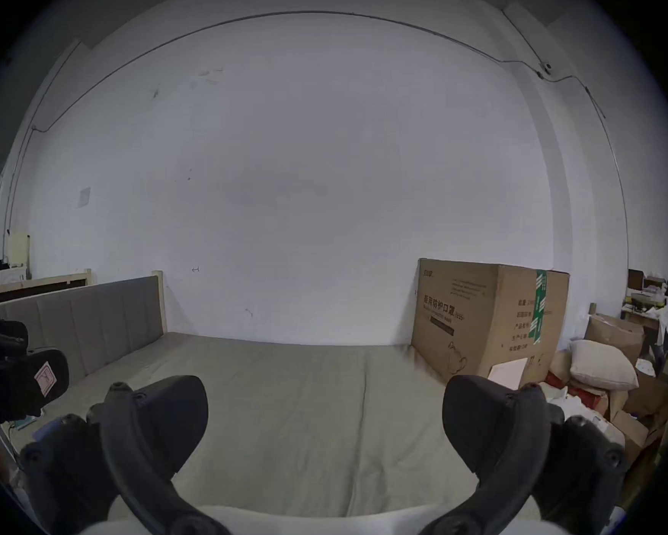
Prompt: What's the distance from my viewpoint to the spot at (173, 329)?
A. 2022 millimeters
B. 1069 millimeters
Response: B.

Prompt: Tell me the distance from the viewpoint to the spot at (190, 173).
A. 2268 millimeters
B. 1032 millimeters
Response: B.

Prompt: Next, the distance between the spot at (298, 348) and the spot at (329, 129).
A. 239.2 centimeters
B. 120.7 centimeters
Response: B.

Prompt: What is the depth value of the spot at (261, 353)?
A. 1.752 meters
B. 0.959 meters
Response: B.

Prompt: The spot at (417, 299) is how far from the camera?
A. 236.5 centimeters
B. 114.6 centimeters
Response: B.

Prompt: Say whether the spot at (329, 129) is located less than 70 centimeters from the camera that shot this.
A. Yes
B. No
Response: B.

